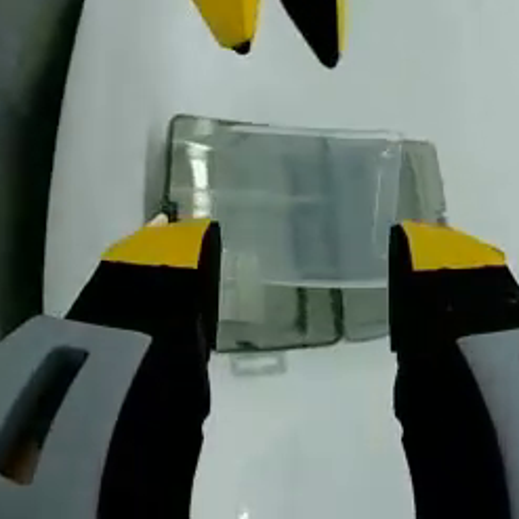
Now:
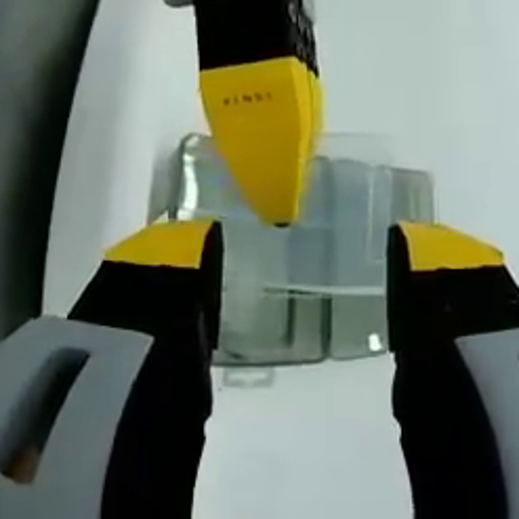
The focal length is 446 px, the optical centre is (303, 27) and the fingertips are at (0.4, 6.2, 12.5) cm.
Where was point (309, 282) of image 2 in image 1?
[316, 274]
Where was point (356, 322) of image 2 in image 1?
[368, 306]
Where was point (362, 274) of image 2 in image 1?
[369, 265]
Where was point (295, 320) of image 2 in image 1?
[305, 304]
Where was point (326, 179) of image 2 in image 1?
[323, 158]
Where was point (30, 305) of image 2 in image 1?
[30, 307]
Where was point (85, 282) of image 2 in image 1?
[82, 283]
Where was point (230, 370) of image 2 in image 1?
[237, 358]
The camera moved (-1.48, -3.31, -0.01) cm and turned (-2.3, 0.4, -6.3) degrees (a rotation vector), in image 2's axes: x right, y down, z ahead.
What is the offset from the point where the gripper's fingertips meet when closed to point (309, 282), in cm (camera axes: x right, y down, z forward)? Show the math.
Match in image 1: (316, 274)
Lens distortion: too large to triangulate
Depth ≈ 29.7 cm
Right of the camera ≈ 0.5 cm
Down from the camera ≈ 19.3 cm
From the fingertips = (right, down, depth) − fingertips = (0.5, 19.3, 29.7) − (0.4, 6.2, 12.5) = (0.1, 13.1, 17.2) cm
Between the fingers? no
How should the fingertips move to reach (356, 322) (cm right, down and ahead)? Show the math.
Match in image 1: (368, 306)
Lens distortion: too large to triangulate
Depth ≈ 29.0 cm
Right of the camera ≈ 4.1 cm
Down from the camera ≈ 23.0 cm
From the fingertips = (right, down, depth) − fingertips = (4.1, 23.0, 29.0) − (0.4, 6.2, 12.5) = (3.7, 16.8, 16.5) cm
Between the fingers? no
